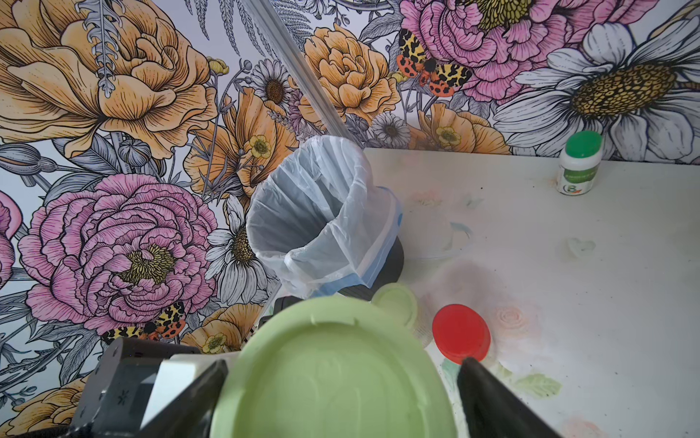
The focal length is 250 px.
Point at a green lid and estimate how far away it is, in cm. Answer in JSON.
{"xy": [396, 303], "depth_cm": 38.1}
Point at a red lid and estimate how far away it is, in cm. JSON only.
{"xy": [459, 337], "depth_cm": 32.0}
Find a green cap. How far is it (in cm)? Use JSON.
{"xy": [584, 142], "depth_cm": 37.9}
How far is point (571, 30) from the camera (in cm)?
33.9
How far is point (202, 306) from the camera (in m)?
0.644
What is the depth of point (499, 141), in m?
0.542
